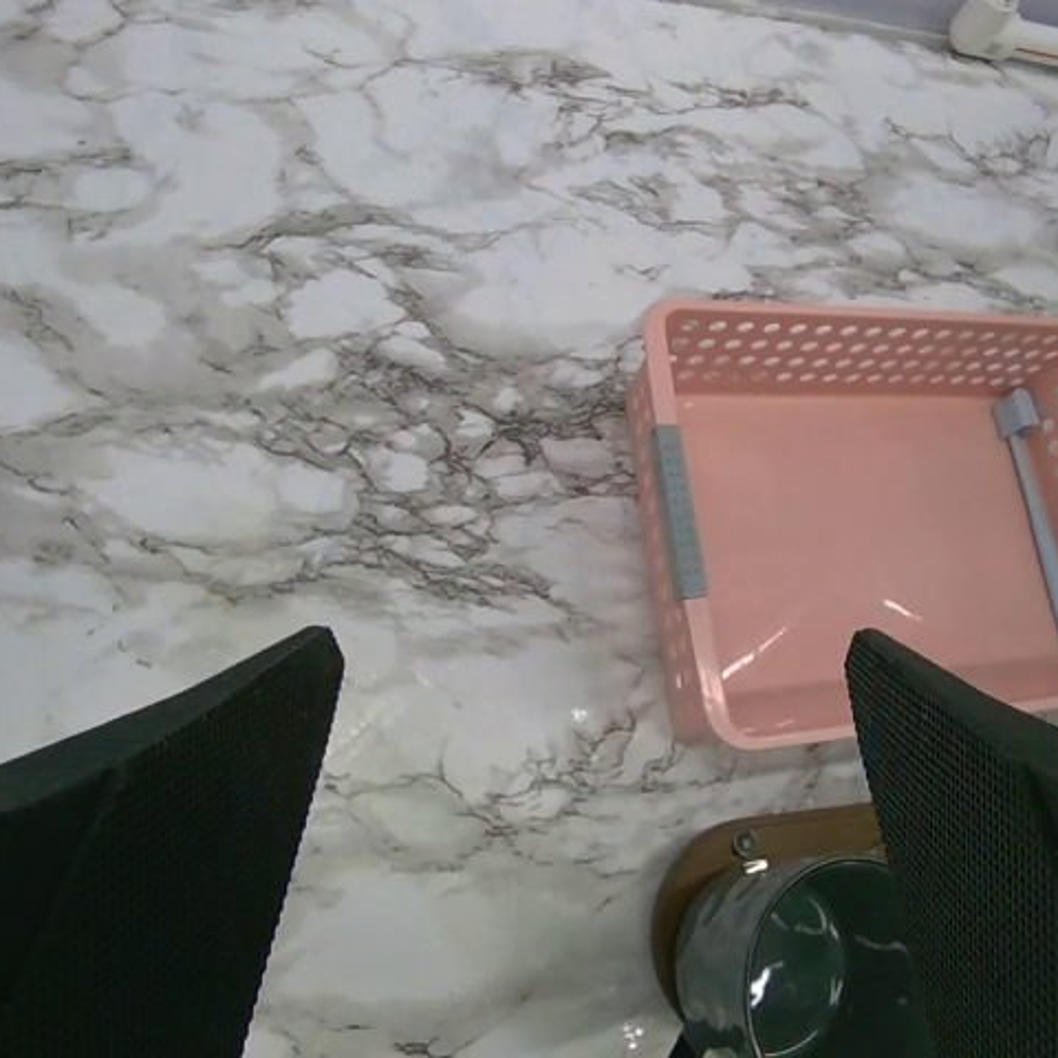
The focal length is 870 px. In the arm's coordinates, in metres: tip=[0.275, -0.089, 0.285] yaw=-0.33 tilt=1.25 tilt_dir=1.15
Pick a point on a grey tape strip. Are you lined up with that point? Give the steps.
Grey tape strip: pixel (671, 468)
Spot straight below the gripper: (446, 786)
Offset right in the image ≈ 0.078 m
Offset up in the image ≈ 0.129 m
Image right, in the arm's axes = (cos(yaw), sin(yaw)) = (cos(-0.33), sin(-0.33)) = (0.946, -0.324)
Image up, in the arm's axes = (-sin(yaw), cos(yaw)) = (0.324, 0.946)
Move = offset right × image right + offset up × image up = 0.078 × (0.946, -0.324) + 0.129 × (0.324, 0.946) = (0.116, 0.097) m
New position = tip + move = (0.275, -0.089) + (0.116, 0.097) = (0.391, 0.008) m
Distance to move = √(0.116² + 0.097²) = 0.151 m
Lined up (within 0.02 m)? 0.151 ≥ 0.02, so no
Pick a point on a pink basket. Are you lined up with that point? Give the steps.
Pink basket: pixel (840, 497)
Spot straight below the gripper: (446, 786)
Offset right in the image ≈ 0.210 m
Offset up in the image ≈ 0.167 m
Image right, in the arm's axes = (cos(yaw), sin(yaw)) = (cos(-0.33), sin(-0.33)) = (0.946, -0.324)
Image up, in the arm's axes = (-sin(yaw), cos(yaw)) = (0.324, 0.946)
Move = offset right × image right + offset up × image up = 0.210 × (0.946, -0.324) + 0.167 × (0.324, 0.946) = (0.253, 0.090) m
New position = tip + move = (0.275, -0.089) + (0.253, 0.090) = (0.528, 0.001) m
Distance to move = √(0.253² + 0.090²) = 0.269 m
Lined up (within 0.02 m)? 0.269 ≥ 0.02, so no
